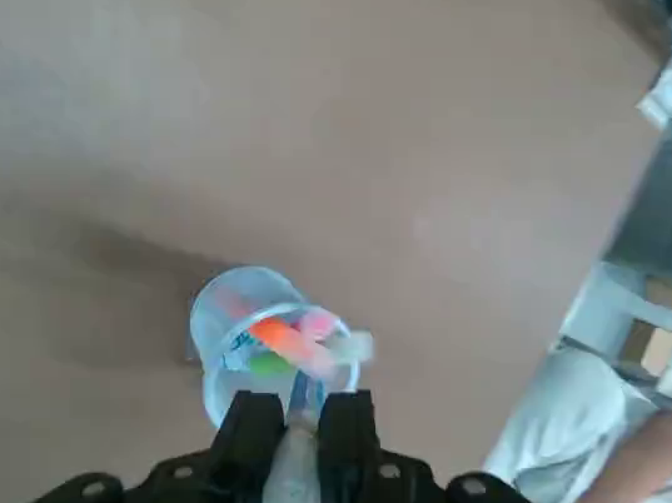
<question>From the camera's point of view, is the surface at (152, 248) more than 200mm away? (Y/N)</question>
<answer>Y</answer>
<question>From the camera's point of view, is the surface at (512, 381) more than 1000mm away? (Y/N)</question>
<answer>N</answer>
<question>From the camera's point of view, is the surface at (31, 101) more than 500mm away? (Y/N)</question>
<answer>N</answer>
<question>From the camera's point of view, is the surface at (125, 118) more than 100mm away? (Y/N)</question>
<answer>Y</answer>
